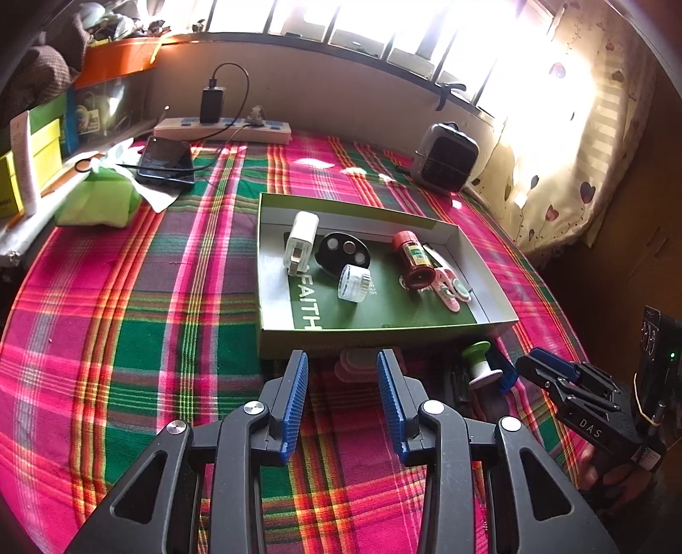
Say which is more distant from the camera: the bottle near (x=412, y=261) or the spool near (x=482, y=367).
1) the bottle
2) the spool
1
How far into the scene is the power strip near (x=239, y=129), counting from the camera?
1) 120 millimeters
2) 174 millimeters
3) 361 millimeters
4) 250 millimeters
3
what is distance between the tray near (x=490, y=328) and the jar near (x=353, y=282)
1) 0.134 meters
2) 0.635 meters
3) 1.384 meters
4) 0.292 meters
1
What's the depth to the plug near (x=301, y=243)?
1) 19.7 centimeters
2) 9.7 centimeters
1
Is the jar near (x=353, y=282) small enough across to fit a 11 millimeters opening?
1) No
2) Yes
1
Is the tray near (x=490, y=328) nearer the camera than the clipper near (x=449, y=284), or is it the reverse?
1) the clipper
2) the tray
2
